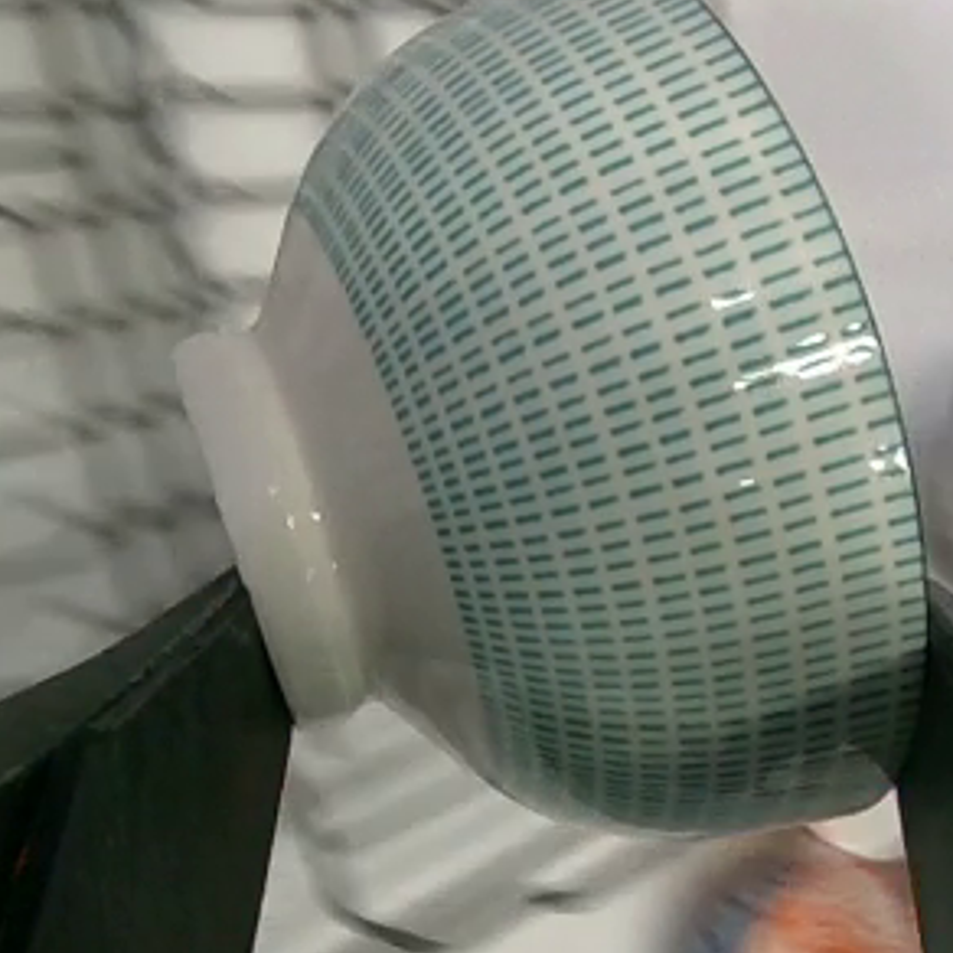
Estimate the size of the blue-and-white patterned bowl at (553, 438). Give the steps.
Physical size ≈ 8.4 cm
Edge pixels: (421, 35), (686, 830)
Apparent size = sqrt((686 - 421)^2 + (830 - 35)^2) = 838 px
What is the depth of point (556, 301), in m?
0.110
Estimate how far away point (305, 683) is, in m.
0.127
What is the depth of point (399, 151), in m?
0.118
